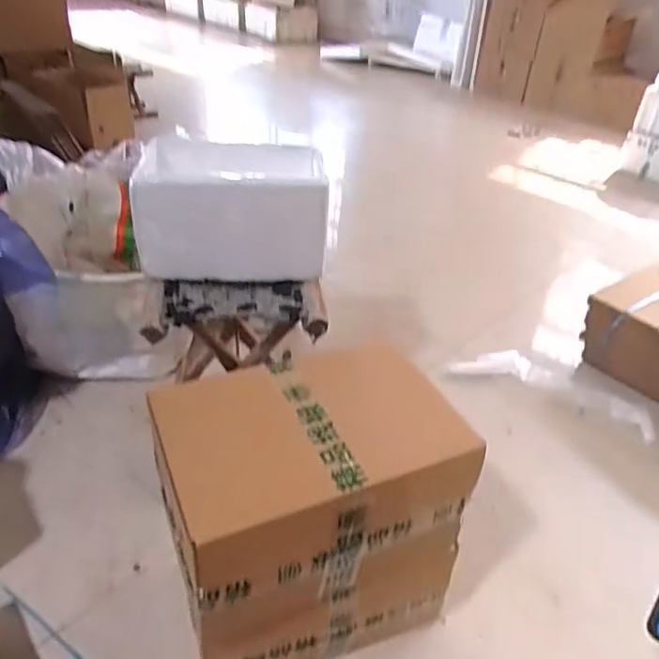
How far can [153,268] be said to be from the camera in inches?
34.79

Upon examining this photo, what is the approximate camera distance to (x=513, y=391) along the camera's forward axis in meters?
1.299

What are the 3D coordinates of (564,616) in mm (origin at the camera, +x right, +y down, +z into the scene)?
(366, 446, 894)

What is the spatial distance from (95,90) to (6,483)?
1.304 metres

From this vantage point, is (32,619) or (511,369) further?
(511,369)

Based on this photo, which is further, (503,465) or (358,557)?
(503,465)

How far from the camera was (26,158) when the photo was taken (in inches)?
50.47

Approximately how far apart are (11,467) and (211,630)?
2.114ft

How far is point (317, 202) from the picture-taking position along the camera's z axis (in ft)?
2.836

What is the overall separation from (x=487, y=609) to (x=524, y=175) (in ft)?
5.987

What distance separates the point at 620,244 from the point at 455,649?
177.2 centimetres

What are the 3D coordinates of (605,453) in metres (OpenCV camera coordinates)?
(0.604, 0.273, 1.261)

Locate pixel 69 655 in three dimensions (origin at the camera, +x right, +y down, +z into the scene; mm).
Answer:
(-364, 458, 807)

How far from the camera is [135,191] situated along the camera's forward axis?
0.814 meters

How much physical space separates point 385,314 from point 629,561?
759 millimetres

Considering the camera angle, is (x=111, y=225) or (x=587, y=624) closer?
(x=587, y=624)

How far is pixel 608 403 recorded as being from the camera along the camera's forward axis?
4.294ft

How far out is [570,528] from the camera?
104.3 cm

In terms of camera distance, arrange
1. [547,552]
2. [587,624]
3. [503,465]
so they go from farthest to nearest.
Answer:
1. [503,465]
2. [547,552]
3. [587,624]

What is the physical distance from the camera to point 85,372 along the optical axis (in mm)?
1210

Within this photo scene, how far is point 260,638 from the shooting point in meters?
0.697

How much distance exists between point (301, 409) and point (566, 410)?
0.855 meters

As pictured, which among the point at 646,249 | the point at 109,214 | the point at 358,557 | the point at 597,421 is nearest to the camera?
the point at 358,557
